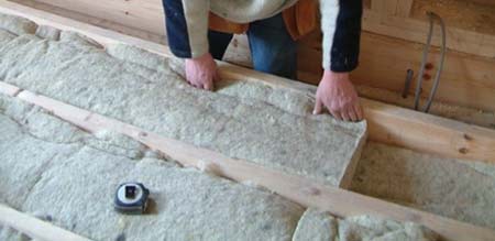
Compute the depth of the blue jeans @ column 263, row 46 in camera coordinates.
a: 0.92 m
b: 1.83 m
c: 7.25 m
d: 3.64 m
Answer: d
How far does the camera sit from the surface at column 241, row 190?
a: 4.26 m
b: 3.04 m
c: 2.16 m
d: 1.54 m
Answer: b
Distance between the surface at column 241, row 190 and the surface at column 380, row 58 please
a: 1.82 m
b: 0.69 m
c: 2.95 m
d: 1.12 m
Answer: d
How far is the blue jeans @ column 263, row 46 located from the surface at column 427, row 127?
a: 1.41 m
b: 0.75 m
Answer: b
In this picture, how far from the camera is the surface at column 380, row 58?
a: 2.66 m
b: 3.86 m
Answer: b
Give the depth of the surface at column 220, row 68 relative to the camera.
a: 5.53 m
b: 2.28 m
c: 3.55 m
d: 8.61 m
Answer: c
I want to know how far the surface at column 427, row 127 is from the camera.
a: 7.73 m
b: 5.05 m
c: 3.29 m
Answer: c
